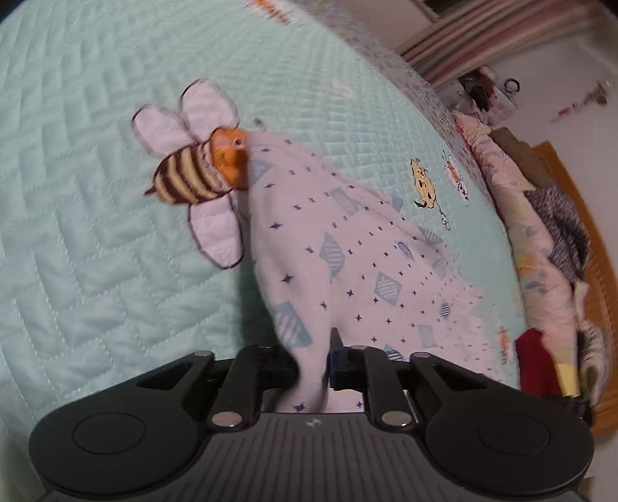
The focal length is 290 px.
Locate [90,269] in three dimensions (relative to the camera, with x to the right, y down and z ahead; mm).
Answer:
(-93, 1, 95)

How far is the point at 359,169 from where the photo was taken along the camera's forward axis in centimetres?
28.0

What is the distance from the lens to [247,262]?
0.495 ft

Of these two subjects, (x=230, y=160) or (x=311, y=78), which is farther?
(x=311, y=78)

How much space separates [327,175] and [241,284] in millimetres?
106

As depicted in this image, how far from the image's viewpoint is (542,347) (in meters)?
0.623

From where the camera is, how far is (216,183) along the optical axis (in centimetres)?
15.4

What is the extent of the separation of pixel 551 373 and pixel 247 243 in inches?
35.02

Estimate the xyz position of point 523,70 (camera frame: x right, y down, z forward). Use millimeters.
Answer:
(1814, -1693, 1531)

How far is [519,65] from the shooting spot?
5.000ft

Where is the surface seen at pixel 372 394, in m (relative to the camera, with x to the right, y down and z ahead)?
(0.016, 0.034, 0.070)

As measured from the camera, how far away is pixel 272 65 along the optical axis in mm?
250

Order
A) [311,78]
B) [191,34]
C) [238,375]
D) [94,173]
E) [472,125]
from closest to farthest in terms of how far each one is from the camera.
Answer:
[238,375] < [94,173] < [191,34] < [311,78] < [472,125]

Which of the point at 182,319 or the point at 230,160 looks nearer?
the point at 182,319

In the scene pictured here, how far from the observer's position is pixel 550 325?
2.239ft

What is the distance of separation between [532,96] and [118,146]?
107.20 inches

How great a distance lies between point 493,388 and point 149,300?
0.130 m

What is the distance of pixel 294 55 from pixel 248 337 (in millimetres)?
343

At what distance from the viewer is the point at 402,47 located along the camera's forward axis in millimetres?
1662

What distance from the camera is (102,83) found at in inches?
4.56

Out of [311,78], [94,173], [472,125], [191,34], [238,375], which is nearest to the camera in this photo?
[238,375]

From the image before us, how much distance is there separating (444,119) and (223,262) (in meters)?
1.233

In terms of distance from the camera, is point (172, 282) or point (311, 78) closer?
point (172, 282)
